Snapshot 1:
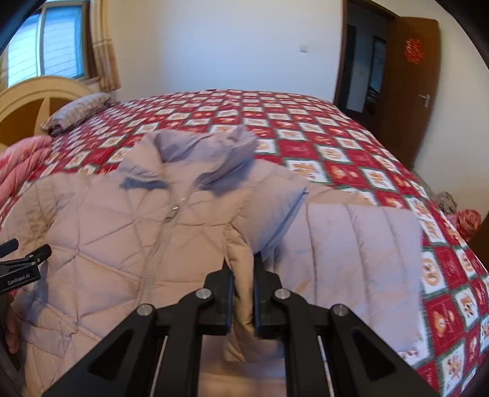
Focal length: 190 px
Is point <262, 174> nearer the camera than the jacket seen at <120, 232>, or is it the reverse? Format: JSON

{"result": "jacket seen at <120, 232>"}

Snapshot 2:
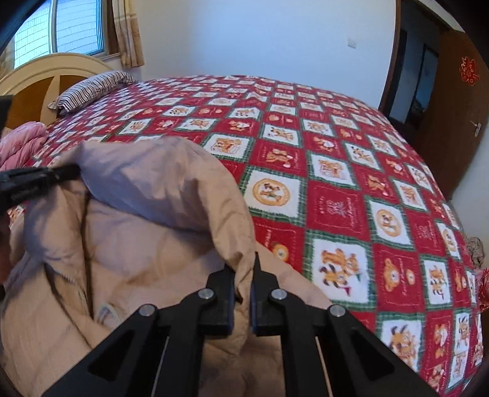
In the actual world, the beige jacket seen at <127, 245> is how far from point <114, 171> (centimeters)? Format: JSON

{"result_cm": 7.5}

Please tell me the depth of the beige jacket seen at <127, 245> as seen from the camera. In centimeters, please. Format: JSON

{"result_cm": 16.3}

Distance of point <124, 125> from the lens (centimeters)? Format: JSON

{"result_cm": 43.8}

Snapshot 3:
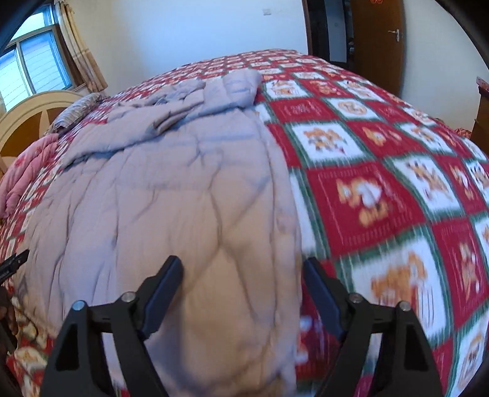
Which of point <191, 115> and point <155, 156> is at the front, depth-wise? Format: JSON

{"result": "point <155, 156>"}

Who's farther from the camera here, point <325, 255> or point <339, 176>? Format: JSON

{"result": "point <339, 176>"}

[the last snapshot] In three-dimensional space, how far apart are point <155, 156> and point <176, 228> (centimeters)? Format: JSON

{"result_cm": 11.0}

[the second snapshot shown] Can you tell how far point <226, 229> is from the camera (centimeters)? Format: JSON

{"result_cm": 9.9}

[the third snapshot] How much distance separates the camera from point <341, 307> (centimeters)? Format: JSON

{"result_cm": 6.4}

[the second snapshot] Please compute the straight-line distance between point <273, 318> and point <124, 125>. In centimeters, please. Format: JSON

{"result_cm": 57.3}

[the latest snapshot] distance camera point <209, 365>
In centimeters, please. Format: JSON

{"result_cm": 7.5}

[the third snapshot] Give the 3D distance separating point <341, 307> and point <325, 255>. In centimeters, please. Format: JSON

{"result_cm": 6.0}

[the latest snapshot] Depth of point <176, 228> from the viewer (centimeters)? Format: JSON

{"result_cm": 13.6}

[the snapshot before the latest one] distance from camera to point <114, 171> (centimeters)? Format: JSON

{"result_cm": 15.4}

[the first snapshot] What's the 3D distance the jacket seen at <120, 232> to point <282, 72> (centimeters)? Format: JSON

{"result_cm": 215.2}

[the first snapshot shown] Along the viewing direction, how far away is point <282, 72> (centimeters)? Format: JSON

{"result_cm": 171.6}

